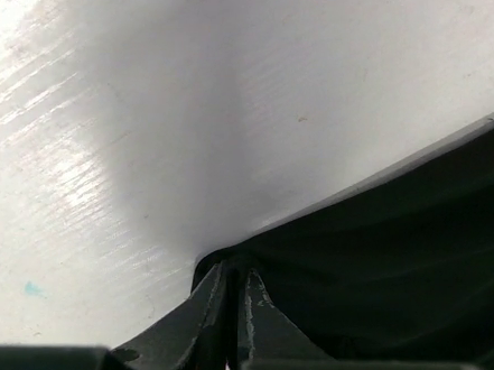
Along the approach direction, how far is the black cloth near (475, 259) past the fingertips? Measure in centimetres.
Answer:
1.9 cm
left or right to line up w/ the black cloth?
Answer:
right
